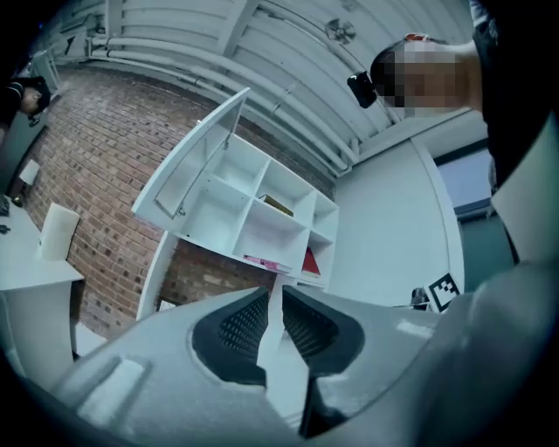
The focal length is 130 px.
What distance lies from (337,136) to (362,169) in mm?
599

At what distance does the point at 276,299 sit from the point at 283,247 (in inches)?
14.63

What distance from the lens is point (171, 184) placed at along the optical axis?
1.034ft

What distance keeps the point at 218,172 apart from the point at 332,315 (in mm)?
978

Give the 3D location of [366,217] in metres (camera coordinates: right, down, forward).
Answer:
(0.863, -0.035, 1.163)

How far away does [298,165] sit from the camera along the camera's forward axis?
1.394 m

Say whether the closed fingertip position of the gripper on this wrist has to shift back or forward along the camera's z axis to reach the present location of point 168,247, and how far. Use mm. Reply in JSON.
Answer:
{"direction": "forward", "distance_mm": 409}

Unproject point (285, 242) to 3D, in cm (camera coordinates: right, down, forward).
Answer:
(4.8, 15.7, 98.4)

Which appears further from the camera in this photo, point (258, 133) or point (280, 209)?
point (258, 133)

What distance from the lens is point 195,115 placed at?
0.875 metres

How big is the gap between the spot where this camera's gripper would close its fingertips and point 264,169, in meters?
0.731

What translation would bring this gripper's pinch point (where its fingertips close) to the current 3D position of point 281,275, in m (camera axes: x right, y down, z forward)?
(0.012, 0.321, 0.763)

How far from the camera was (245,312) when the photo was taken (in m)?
0.078

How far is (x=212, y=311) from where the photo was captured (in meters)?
0.066

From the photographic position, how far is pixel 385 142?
1078mm

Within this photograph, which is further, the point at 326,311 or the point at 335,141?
the point at 335,141

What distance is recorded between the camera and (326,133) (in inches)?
41.89

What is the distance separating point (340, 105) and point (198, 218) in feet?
5.618

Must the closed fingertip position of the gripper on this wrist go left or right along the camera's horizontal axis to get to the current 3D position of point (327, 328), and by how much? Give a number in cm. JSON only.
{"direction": "right", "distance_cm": 1.9}

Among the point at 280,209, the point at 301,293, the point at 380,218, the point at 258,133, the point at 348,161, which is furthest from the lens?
the point at 348,161

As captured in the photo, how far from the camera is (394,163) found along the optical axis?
1.051 meters

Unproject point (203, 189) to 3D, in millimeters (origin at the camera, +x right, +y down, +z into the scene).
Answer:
(-451, -196, 725)

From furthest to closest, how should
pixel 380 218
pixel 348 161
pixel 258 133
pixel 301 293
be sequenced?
pixel 348 161
pixel 258 133
pixel 380 218
pixel 301 293

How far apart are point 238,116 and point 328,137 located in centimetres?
91.7

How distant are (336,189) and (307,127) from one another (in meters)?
0.858

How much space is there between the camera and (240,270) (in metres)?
0.869
